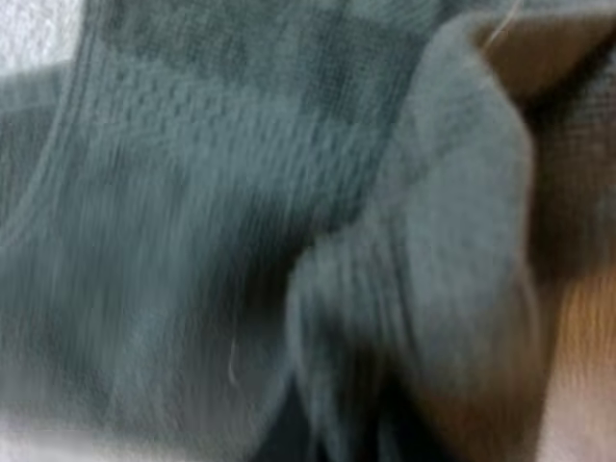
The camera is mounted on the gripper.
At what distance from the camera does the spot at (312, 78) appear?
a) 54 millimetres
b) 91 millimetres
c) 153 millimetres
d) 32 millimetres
c)

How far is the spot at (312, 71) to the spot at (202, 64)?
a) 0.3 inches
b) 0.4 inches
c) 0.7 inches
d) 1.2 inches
d)

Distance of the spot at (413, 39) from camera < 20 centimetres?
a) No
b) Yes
b)

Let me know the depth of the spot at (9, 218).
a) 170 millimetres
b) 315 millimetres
a)

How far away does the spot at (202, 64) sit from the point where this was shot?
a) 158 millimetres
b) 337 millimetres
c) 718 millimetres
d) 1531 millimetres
a)

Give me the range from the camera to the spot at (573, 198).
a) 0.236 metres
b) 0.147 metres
b)

